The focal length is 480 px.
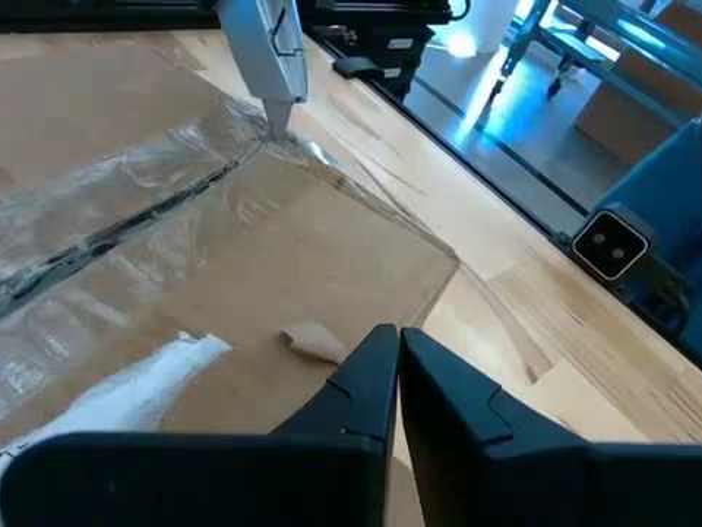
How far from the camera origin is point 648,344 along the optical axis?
349 mm

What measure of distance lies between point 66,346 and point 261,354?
0.090 metres

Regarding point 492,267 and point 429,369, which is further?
point 492,267

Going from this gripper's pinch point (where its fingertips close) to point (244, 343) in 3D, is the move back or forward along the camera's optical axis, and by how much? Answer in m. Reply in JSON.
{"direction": "forward", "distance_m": 0.132}

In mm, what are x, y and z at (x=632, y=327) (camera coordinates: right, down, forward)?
(216, 49, 358)

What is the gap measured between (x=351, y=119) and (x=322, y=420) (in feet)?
1.363

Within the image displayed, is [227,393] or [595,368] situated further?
[595,368]

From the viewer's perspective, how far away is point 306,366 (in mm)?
245

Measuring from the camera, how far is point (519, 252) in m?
0.381

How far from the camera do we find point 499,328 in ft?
1.039

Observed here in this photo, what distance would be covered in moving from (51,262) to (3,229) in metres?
0.038

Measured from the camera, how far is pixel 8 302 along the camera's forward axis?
230 millimetres

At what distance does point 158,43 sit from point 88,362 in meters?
0.360

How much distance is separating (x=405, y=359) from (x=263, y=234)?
0.225 metres

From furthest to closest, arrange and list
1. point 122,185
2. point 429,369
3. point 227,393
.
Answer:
1. point 122,185
2. point 227,393
3. point 429,369

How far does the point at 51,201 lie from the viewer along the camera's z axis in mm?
276

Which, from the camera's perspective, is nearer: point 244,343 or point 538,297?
point 244,343

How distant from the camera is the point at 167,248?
0.894 feet

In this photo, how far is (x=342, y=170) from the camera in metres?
0.383

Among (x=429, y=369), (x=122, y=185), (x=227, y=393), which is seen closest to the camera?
(x=429, y=369)

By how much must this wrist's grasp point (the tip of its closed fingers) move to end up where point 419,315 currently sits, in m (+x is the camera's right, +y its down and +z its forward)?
(0.033, 0.013, 0.193)

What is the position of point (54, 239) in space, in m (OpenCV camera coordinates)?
(-0.162, -0.013, 0.258)

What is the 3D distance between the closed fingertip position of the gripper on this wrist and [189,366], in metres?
0.146

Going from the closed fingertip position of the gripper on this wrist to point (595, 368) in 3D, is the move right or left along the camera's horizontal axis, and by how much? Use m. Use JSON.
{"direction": "right", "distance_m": 0.155}

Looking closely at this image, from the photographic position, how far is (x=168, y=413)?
8.04 inches

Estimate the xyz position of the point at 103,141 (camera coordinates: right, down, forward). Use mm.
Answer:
(-169, -83, 322)

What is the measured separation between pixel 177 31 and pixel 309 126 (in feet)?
0.644
